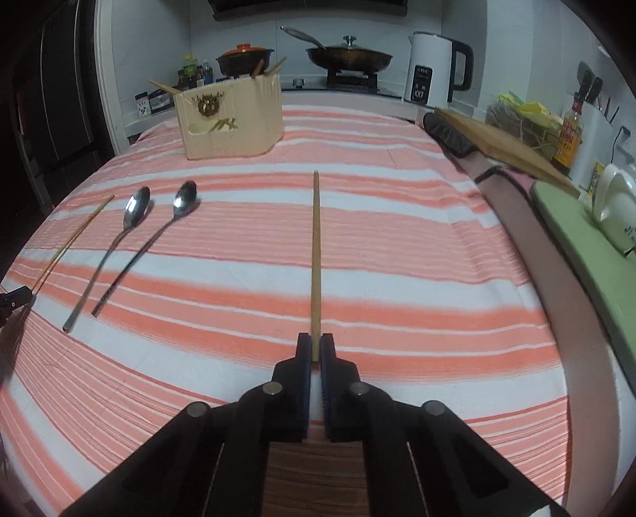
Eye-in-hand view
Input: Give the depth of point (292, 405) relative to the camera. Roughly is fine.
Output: Roughly 7 cm.
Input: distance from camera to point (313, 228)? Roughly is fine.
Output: I'd say 22 cm.
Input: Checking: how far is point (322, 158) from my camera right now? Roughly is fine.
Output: Maybe 32 cm.
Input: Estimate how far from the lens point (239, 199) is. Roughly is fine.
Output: Roughly 25 cm from the viewpoint.
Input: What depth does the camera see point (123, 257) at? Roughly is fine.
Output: It's about 19 cm away.
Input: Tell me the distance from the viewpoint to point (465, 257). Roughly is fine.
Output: 19 cm, roughly.
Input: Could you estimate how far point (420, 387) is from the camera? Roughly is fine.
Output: About 12 cm.
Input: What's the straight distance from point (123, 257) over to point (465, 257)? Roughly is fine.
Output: Around 33 cm, point to point.
